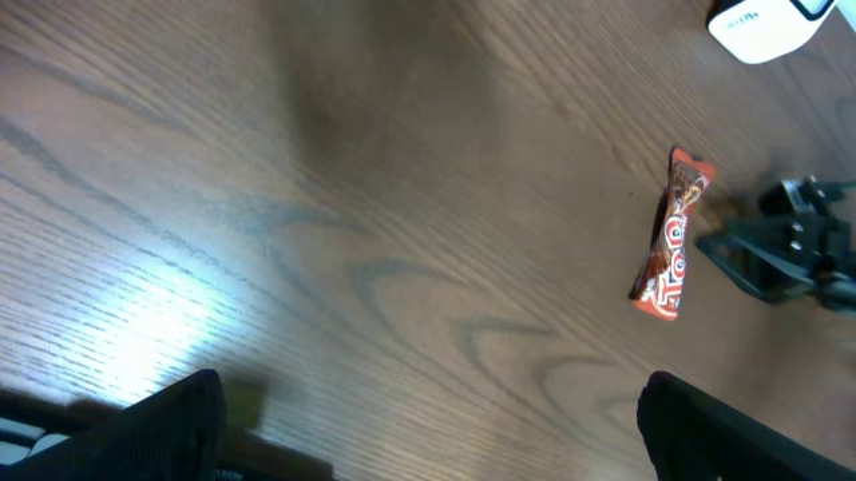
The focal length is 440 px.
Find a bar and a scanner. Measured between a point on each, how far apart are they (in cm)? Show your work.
Bar: pixel (672, 241), depth ~ 46.5 cm
Scanner: pixel (769, 26), depth ~ 42.7 cm
Gap in the image plane ~ 22.8 cm
Depth gap = 46.5 - 42.7 = 3.8 cm
Straight-line distance = sqrt(gap in the image plane**2 + depth gap**2) = sqrt(22.8**2 + 3.8**2) = 23.1 cm
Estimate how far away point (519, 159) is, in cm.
39.5
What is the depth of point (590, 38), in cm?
40.8
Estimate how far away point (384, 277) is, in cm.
36.1
